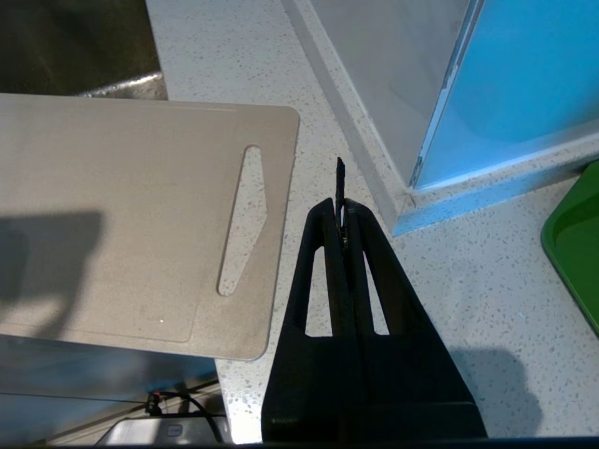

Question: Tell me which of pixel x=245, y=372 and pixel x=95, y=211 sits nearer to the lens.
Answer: pixel x=245, y=372

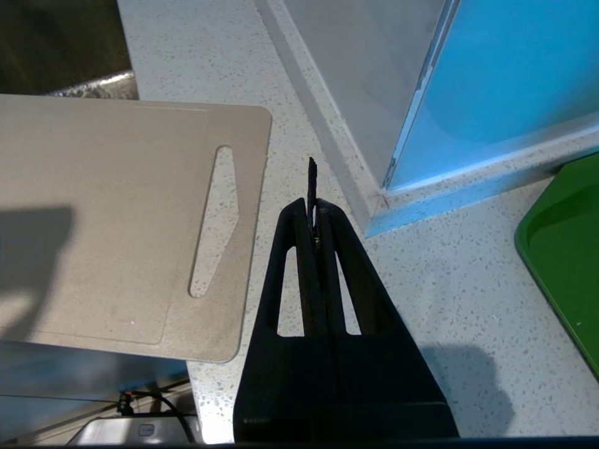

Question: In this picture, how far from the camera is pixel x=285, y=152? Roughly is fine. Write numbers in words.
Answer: three hundred ninety-six millimetres

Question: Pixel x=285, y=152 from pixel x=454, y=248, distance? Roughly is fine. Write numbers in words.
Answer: one hundred seventy-eight millimetres

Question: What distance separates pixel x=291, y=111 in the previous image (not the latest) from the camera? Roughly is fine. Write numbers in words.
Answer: four hundred twenty millimetres

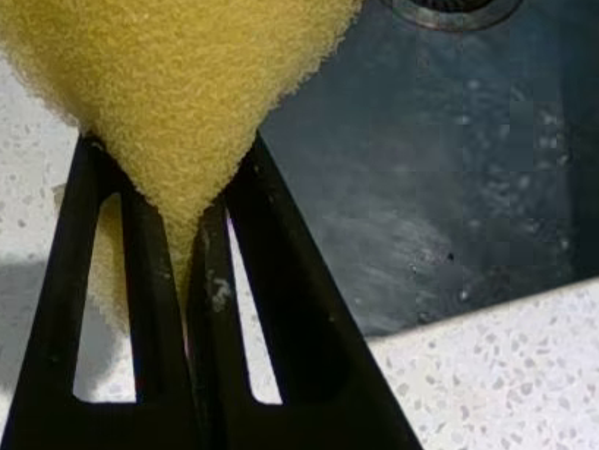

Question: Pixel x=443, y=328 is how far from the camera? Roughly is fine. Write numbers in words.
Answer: three hundred fifty-three millimetres

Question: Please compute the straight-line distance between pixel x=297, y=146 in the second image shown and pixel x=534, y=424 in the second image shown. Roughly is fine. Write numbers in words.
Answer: two hundred ninety-six millimetres

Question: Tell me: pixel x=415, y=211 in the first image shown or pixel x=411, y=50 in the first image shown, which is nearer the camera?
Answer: pixel x=411, y=50 in the first image shown

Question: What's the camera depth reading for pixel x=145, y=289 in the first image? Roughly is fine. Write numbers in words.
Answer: three hundred forty-two millimetres

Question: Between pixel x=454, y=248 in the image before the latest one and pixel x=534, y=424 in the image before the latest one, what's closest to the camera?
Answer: pixel x=534, y=424 in the image before the latest one

